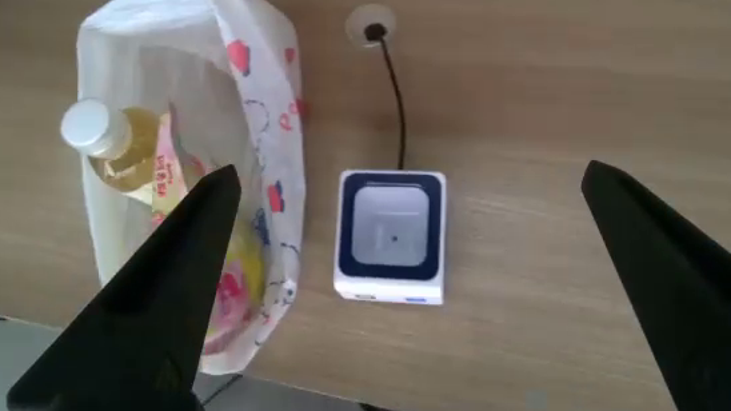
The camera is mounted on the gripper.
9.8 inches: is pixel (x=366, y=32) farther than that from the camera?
Yes
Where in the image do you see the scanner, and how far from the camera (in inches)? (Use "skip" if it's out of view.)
(x=392, y=234), 14 inches
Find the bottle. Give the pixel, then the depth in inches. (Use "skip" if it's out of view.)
(x=110, y=143), 13 inches
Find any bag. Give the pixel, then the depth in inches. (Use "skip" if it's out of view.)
(x=263, y=203), 16 inches
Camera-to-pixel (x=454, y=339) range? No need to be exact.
Around 15 inches
